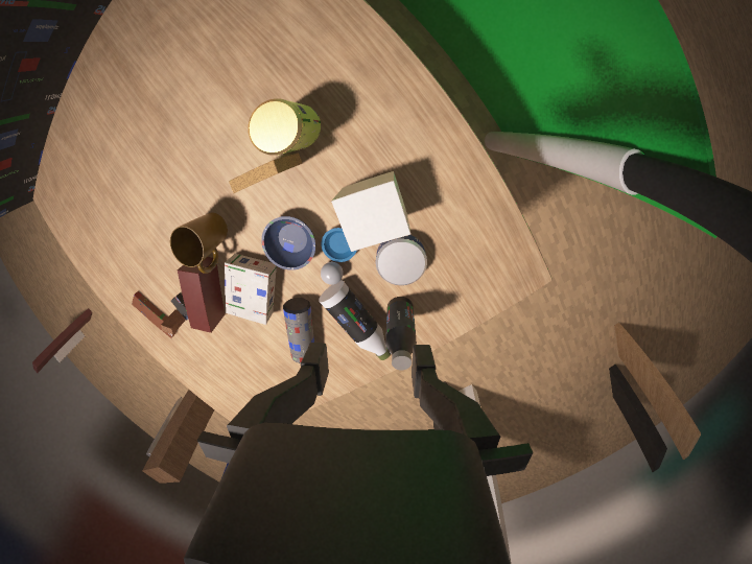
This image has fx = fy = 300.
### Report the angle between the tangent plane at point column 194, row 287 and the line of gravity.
approx. 89°

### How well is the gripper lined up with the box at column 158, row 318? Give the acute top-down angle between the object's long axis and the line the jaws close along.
approx. 42°

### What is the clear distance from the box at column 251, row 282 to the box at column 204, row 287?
approx. 3.0 centimeters

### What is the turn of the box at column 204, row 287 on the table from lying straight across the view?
approx. 83°

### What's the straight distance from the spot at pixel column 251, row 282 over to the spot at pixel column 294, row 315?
approx. 10.0 centimeters

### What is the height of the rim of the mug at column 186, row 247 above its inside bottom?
approx. 9.0 centimeters

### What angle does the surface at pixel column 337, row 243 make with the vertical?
approx. 90°

